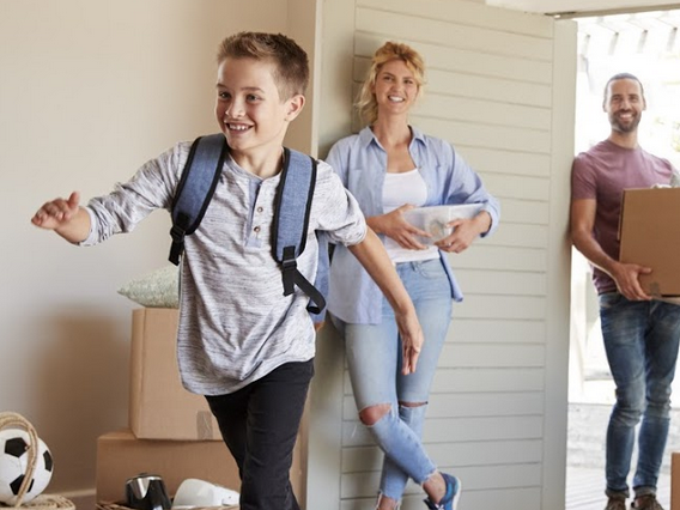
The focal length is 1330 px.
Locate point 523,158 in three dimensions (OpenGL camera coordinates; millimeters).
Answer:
(648, 341, -4677)

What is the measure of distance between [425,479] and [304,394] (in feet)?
5.51

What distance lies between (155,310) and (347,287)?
60 centimetres

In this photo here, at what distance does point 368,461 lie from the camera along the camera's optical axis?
4.43 meters

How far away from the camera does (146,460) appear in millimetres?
4143

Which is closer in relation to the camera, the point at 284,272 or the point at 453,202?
the point at 284,272

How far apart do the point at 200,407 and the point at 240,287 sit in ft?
5.38

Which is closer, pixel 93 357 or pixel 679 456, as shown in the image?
pixel 679 456

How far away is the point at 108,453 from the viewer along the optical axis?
13.5ft

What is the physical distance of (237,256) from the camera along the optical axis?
2.60 m

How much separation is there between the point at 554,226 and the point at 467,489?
38.7 inches

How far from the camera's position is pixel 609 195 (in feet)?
15.7

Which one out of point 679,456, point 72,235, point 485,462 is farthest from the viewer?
point 485,462

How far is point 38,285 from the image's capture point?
454cm

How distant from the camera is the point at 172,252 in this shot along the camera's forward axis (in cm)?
263

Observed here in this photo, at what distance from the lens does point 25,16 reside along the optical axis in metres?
4.49

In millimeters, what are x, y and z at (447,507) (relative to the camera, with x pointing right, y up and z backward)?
(340, -801, -4224)

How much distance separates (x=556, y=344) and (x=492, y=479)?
21.1 inches

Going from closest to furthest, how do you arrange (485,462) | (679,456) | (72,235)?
(72,235) < (679,456) < (485,462)

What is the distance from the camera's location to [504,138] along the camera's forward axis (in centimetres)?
463

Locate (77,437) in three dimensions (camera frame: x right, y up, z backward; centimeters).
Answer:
(-89, -62, -467)

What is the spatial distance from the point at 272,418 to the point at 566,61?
264 cm
